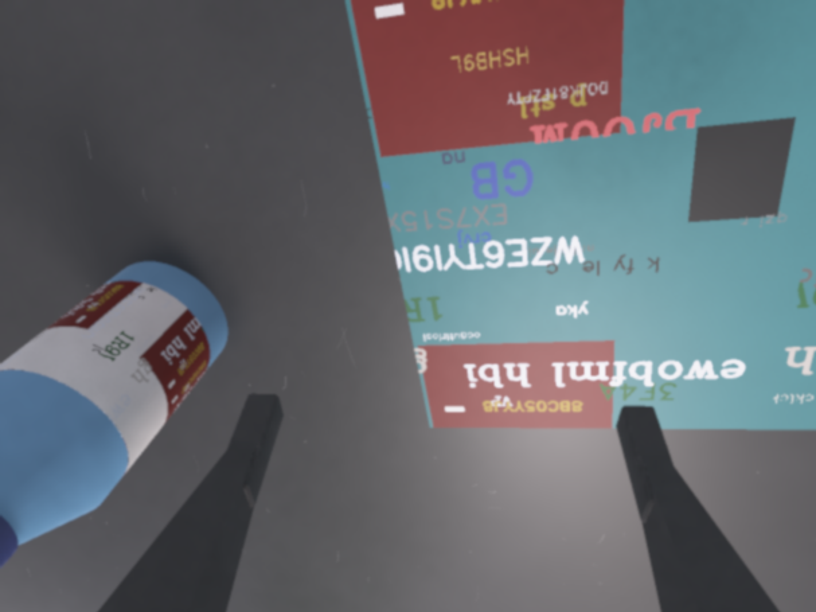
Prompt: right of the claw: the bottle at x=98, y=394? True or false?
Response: false

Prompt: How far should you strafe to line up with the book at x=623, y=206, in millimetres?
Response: 46 millimetres right

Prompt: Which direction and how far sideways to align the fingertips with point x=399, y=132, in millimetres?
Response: 15 millimetres left

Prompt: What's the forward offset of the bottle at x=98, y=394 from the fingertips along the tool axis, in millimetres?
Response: 27 millimetres

